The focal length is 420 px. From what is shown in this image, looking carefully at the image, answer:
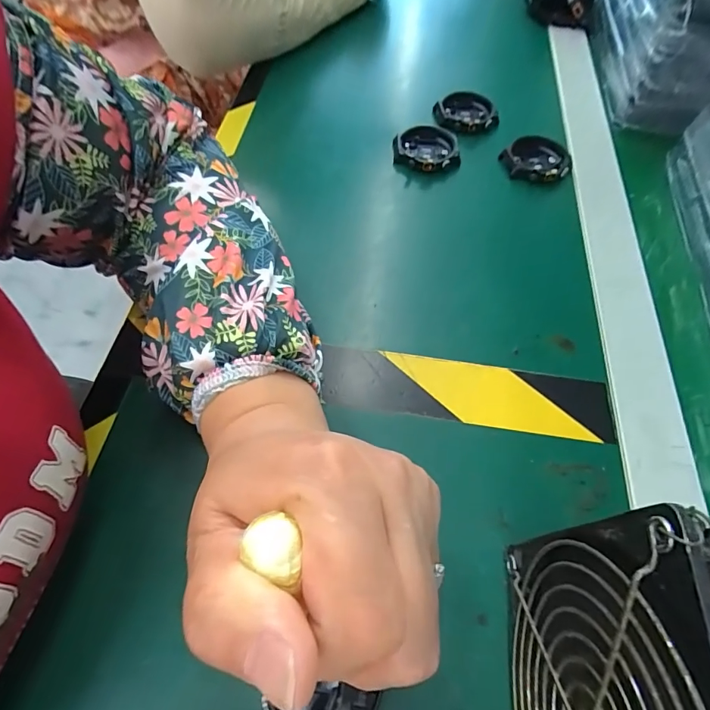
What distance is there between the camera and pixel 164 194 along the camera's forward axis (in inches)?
8.34

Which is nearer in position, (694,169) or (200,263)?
(200,263)

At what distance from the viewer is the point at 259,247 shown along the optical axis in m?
0.217

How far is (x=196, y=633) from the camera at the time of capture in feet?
0.286

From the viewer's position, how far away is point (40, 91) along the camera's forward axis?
167mm

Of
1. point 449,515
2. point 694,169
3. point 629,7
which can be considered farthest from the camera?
point 629,7

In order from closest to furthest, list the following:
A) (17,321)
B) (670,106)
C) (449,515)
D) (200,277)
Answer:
(17,321) → (200,277) → (449,515) → (670,106)

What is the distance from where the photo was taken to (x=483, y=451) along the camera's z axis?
0.772ft

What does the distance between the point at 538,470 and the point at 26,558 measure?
0.764ft

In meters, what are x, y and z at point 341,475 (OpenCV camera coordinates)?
(-0.003, 0.030, 0.104)

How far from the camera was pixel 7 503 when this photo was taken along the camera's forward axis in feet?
0.480

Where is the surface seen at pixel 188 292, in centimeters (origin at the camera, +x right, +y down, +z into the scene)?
(-7.5, -2.8, 19.0)

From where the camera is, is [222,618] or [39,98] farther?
[39,98]

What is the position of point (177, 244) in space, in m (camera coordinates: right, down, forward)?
(-0.087, -0.054, 0.206)

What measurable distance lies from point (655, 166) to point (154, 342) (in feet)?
1.535

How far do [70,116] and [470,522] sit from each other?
26.1 cm

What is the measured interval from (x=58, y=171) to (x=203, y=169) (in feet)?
0.215

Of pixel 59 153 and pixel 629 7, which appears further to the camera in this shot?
pixel 629 7

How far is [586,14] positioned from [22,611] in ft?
2.408

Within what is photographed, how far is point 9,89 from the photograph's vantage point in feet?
0.517

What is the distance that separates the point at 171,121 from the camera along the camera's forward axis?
218 mm

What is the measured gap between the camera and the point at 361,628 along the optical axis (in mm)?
87

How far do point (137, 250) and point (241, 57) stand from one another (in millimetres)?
310
